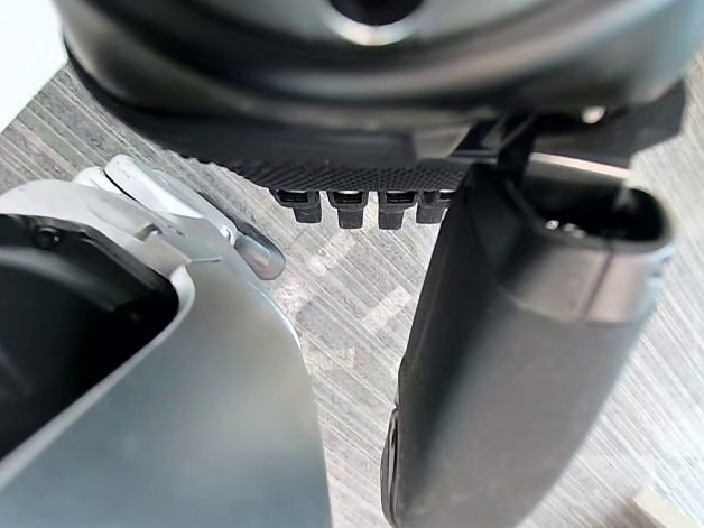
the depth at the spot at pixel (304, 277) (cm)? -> 62.2 centimeters
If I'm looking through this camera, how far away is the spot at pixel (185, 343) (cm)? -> 8.4 centimeters
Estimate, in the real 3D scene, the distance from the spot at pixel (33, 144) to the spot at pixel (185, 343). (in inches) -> 25.4 inches
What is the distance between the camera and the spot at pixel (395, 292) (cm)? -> 66.0 centimeters
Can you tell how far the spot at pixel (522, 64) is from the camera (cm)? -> 3.9 centimeters
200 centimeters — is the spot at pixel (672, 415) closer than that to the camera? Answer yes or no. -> yes
